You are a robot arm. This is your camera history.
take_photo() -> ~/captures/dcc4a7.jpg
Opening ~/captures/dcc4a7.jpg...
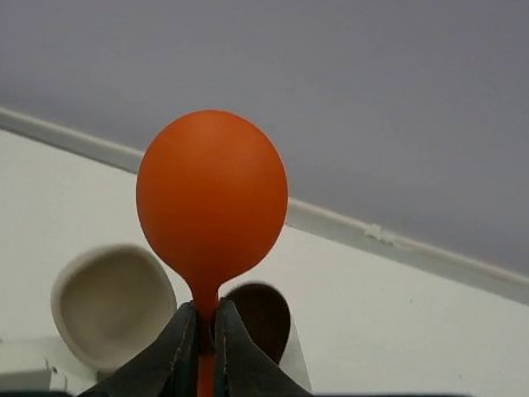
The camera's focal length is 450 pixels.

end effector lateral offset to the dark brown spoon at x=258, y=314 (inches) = right by 0.7
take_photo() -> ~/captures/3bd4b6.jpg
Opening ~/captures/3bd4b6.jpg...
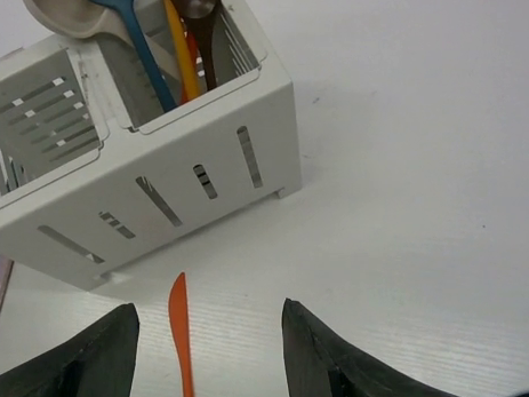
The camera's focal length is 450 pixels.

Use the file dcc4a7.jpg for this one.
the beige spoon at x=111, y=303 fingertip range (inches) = 1.8
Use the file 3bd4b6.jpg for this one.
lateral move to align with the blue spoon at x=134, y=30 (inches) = left by 1.7
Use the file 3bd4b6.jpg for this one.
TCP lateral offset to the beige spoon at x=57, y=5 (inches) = left by 3.3
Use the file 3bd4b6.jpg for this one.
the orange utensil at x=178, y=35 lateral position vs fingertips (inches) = left by 0.8
